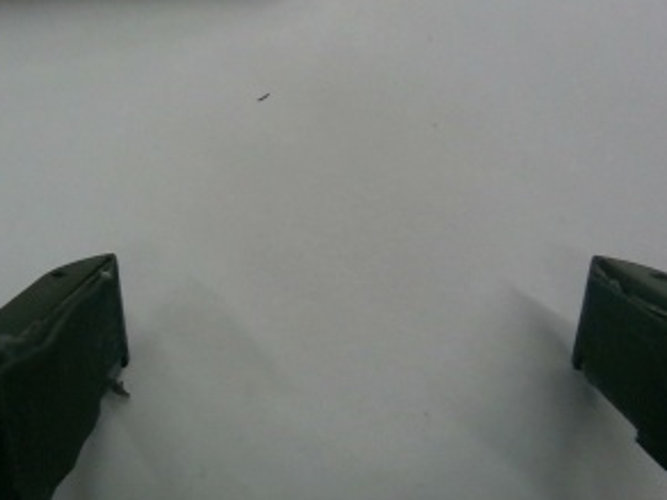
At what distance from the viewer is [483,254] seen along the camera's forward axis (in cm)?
11.5

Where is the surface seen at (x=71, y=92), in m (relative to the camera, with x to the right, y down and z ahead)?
(-0.070, -0.042, 0.129)

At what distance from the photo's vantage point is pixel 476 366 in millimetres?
103

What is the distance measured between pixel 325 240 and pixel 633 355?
63 millimetres

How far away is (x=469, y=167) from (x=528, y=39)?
5.4cm

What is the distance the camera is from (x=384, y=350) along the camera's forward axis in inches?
4.05

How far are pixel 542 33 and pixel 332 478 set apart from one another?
0.14m

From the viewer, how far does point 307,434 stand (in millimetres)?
94

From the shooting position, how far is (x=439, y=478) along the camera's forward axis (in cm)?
9.2

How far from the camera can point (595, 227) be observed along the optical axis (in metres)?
0.12

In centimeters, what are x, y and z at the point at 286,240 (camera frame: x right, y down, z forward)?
(-1.1, -0.2, 11.3)

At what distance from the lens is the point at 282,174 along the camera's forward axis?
121mm

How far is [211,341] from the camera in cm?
10.1

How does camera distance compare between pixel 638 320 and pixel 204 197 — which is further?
pixel 204 197

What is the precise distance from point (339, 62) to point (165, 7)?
56mm

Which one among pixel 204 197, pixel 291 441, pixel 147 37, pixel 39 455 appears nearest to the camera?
pixel 39 455

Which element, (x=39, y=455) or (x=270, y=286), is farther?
(x=270, y=286)

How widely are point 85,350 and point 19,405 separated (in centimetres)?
1.5

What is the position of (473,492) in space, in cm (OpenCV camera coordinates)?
(2.5, 4.4, 9.2)

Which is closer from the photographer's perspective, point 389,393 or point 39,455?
point 39,455

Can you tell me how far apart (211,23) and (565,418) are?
0.448 ft

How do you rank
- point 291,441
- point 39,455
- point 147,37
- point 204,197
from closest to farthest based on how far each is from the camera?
point 39,455
point 291,441
point 204,197
point 147,37

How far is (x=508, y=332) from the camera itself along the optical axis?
107 millimetres
